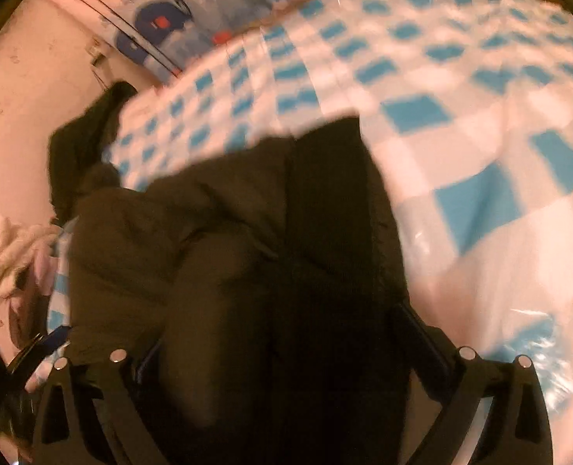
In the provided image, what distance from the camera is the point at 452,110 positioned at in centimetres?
14.2

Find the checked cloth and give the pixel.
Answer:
(465, 132)

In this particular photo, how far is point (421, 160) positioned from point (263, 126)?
0.20 m

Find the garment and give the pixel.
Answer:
[251,249]

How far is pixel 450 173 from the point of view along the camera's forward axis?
0.402ft

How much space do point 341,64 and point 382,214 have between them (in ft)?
0.83

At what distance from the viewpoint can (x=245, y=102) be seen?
36.8cm

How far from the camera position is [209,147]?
1.207ft

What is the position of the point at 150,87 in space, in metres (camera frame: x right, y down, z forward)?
(-0.568, -0.609, 0.744)

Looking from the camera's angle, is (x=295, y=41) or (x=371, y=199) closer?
(x=371, y=199)

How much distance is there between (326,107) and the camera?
0.23 meters

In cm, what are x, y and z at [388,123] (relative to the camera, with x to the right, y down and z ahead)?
(8.3, -9.1, 17.0)

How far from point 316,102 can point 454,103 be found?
0.15 m

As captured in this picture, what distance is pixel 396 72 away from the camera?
0.20 meters

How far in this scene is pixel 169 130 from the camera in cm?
55.3

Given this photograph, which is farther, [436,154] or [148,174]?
[148,174]

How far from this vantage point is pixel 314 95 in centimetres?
25.3

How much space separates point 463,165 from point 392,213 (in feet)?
0.20
